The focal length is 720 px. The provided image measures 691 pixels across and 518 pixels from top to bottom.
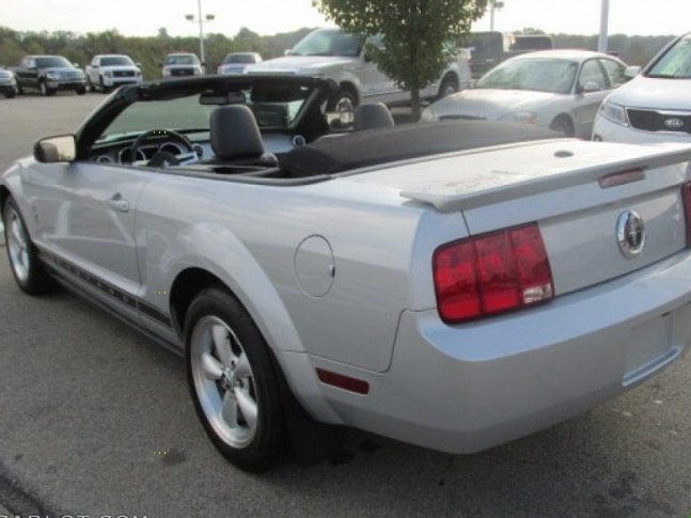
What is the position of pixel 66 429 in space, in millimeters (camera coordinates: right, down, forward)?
(-1226, 751, 3217)

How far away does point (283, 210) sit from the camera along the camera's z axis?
248 cm

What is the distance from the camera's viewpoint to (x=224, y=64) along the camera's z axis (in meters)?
27.1

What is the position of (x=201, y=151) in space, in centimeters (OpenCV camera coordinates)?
(-92, -69, 459)

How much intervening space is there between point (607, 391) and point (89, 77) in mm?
36306

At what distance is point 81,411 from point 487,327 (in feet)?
7.02

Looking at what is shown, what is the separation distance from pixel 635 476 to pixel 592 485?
0.19 metres

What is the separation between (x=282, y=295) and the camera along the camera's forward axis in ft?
7.95

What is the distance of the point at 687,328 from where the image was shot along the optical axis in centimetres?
258

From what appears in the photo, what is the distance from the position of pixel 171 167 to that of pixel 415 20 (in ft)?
24.7

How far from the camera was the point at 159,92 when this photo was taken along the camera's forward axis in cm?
359

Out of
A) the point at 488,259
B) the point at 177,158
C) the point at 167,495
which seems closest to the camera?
the point at 488,259

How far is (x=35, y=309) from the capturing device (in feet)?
15.7

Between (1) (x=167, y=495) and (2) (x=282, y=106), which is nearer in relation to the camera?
(1) (x=167, y=495)

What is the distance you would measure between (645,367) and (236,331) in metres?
1.45

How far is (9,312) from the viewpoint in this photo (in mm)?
4738

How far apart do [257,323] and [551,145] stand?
151cm

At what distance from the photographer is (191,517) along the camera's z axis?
101 inches

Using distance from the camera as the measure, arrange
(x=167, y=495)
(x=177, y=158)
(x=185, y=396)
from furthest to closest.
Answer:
(x=177, y=158)
(x=185, y=396)
(x=167, y=495)

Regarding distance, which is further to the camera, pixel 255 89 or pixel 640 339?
pixel 255 89

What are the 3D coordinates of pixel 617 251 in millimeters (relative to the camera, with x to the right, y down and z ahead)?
(918, -25, 2389)

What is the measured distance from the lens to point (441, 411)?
2.09 meters

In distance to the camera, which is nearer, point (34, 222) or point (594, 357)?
point (594, 357)
